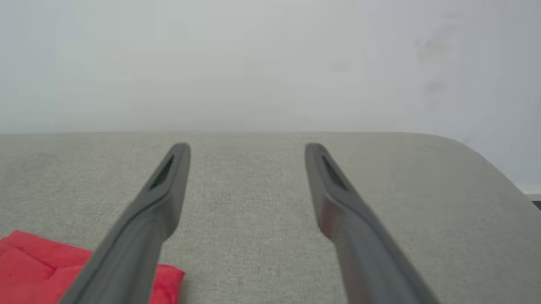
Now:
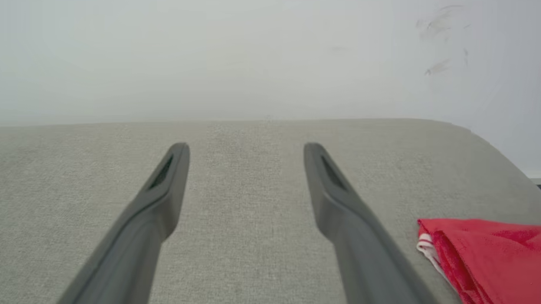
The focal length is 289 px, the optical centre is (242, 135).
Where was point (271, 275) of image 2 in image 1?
[271, 271]
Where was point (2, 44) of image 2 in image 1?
[25, 56]
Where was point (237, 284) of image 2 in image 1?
[239, 278]
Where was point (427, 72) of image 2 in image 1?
[427, 88]
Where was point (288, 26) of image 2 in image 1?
[293, 44]
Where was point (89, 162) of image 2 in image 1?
[105, 167]
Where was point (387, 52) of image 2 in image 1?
[388, 69]
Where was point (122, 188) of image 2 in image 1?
[135, 190]
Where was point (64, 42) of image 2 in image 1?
[83, 56]
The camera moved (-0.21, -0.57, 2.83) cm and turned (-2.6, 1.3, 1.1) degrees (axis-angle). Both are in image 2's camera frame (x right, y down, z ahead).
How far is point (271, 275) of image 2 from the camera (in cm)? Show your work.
Match in image 1: (271, 271)
Lens distortion: small
Without the rotation = (271, 271) rotated by (2.6, -1.3, -1.1) degrees = (266, 255)
Shift in y = 255 - 275 = -20 px
Pixels from centre = 255 - 135 = 120 px
Depth = (focal length * move down - pixels from centre * move ahead) / shift = (289 * (-0.57) - 120 * 2.83) / (-20) = (-164.73 - 339.6) / (-20) = -504.33 / (-20) = 25.2 cm
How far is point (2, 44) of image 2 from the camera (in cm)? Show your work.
Match in image 1: (25, 56)
Lens distortion: too large to triangulate
Depth by eye ~ 63.4 cm
